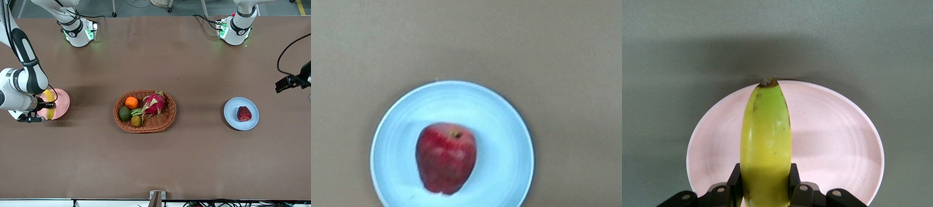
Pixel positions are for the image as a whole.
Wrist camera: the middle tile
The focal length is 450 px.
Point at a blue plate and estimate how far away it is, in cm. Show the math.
Location: (499, 163)
Edges: (370, 161), (533, 161)
Apparent span = 533 - 370 = 163 px
True span ≈ 20.2 cm
Depth = focal length · true span / apparent span = 450 · 20.2 / 163 = 55.8 cm
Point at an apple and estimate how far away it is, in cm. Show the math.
Location: (446, 159)
Edges: (446, 123), (446, 194)
Apparent span = 194 - 123 = 71 px
True span ≈ 8.3 cm
Depth = focal length · true span / apparent span = 450 · 8.3 / 71 = 52.6 cm
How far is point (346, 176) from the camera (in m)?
0.588
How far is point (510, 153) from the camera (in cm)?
56.0
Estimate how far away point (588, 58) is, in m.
0.543
